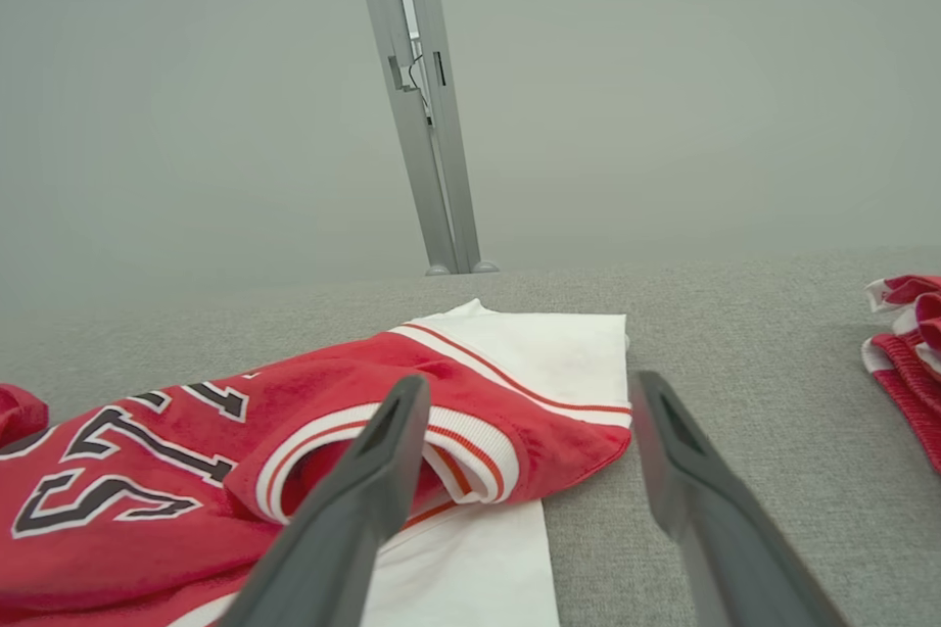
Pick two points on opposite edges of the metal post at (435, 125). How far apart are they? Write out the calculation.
Actual size: about 7.8 cm
Edges: (398, 133), (459, 121)
Apparent size = sqrt((459 - 398)^2 + (133 - 121)^2) = 62 px
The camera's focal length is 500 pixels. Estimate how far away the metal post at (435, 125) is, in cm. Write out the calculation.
Depth = focal length * actual size / apparent size = 500 * 7.8 / 62 = 62.9 cm
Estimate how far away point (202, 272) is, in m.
0.77
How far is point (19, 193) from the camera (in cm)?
71.1
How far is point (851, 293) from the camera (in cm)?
32.4
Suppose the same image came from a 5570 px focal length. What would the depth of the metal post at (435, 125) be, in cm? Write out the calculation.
Depth = focal length * actual size / apparent size = 5570 * 7.8 / 62 = 700.7 cm
